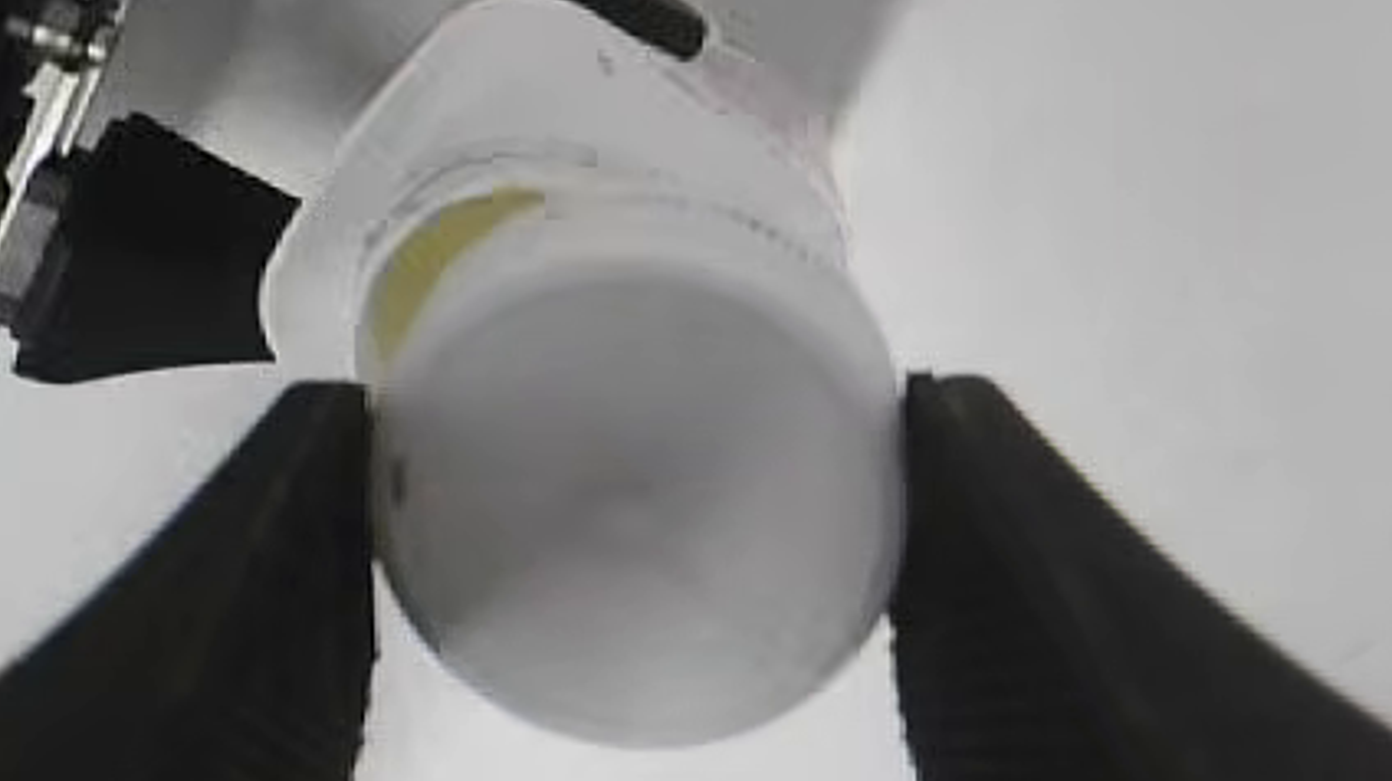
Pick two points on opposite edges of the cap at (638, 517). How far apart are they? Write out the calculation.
Physical size ≈ 4.1 cm
Edge pixels: (638, 198), (638, 743)
Apparent size = 743 − 198 = 545 px
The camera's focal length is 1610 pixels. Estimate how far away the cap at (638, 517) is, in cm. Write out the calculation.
Depth = focal length × physical size ÷ apparent size = 1610 × 4.1 ÷ 545 = 12.1 cm
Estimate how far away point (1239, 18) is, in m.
0.266
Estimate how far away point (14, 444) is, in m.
0.308
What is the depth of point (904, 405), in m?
0.114
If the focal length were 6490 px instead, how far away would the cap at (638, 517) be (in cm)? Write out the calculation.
Depth = focal length × physical size ÷ apparent size = 6490 × 4.1 ÷ 545 = 48.8 cm
